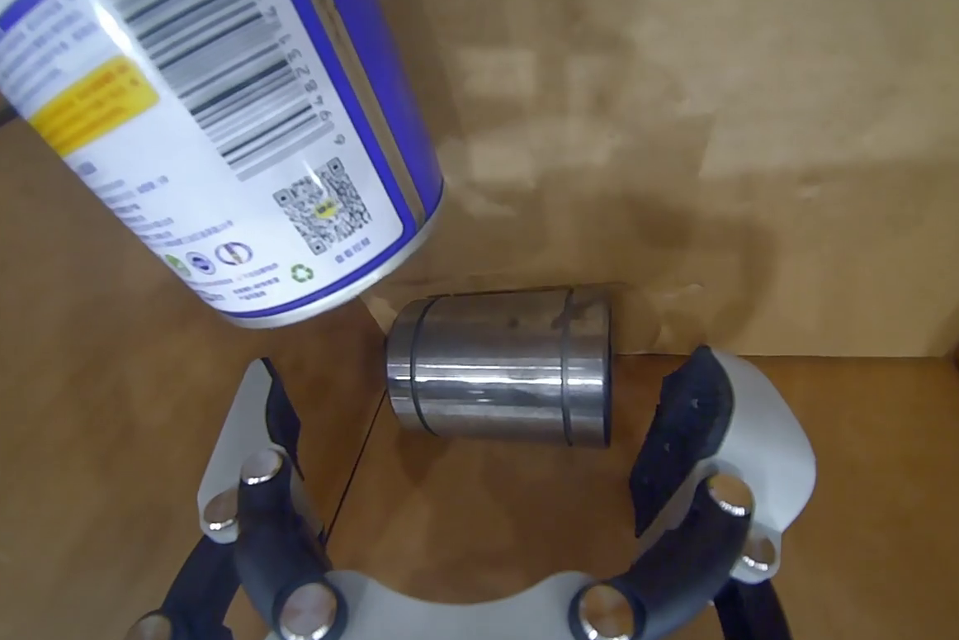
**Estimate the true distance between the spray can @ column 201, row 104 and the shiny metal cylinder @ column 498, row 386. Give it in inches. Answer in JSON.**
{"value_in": 3.8}

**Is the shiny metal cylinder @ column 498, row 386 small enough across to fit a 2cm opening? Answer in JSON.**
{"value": false}

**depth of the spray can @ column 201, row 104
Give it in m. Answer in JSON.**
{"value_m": 0.051}

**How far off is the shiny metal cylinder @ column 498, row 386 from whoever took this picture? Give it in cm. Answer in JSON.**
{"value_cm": 12.5}

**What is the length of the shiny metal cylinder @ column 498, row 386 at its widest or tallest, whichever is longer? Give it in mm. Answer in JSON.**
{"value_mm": 75}

